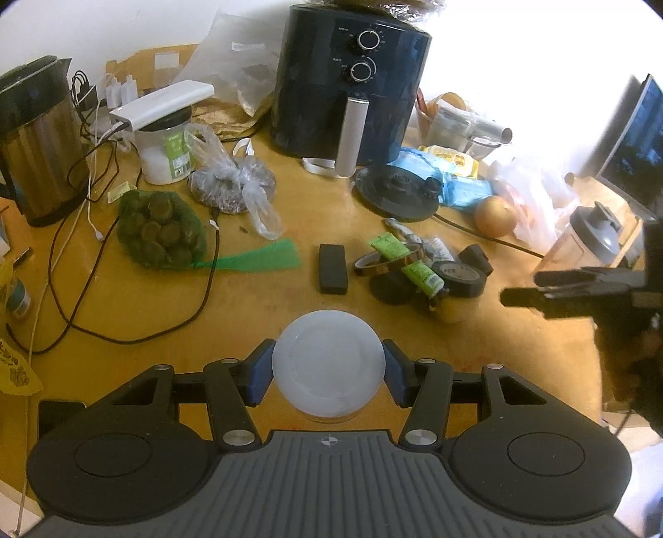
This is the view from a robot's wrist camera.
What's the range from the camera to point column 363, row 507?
Around 41mm.

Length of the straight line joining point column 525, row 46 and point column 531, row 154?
Around 528mm.

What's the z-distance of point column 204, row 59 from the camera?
Around 500mm.

